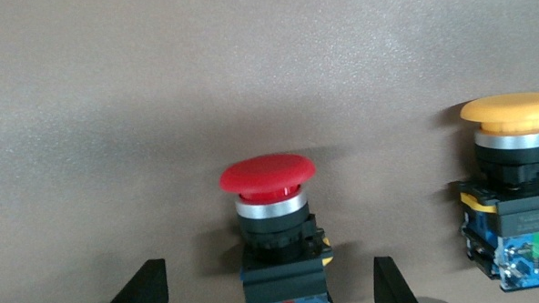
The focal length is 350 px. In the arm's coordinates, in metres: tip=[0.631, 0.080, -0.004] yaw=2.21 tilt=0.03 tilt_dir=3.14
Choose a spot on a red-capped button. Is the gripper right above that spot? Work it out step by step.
Red-capped button: pixel (271, 177)
Spot straight below the gripper: (270, 264)
Gap right in the picture ~ 0.002 m
Gap up in the picture ~ 0.047 m
Picture right, in the arm's axes = (cos(yaw), sin(yaw)) = (cos(2.21), sin(2.21)) = (-0.597, 0.803)
Picture up, in the arm's axes = (-sin(yaw), cos(yaw)) = (-0.803, -0.597)
Move = gap right * picture right + gap up * picture up = 0.002 * (-0.597, 0.803) + 0.047 * (-0.803, -0.597) = (-0.039, -0.026) m
New position = tip + move = (0.631, 0.080) + (-0.039, -0.026) = (0.592, 0.054) m
Distance to move = sqrt((-0.039)**2 + (-0.026)**2) = 0.047 m
Lined up (within 0.02 m)? 0.047 >= 0.02, so no
